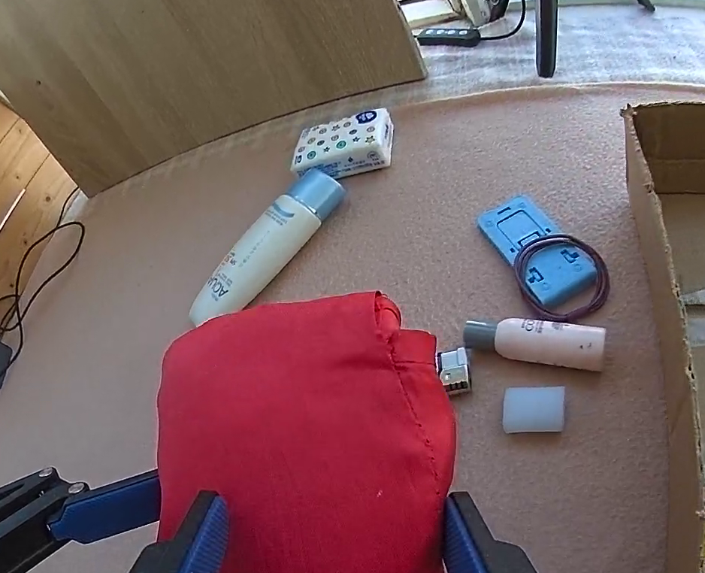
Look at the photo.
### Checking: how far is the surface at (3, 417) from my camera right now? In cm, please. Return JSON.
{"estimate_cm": 43.3}

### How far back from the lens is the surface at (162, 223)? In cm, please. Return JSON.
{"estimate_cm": 46.2}

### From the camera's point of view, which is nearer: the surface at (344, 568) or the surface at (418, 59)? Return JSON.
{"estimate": "surface at (344, 568)"}

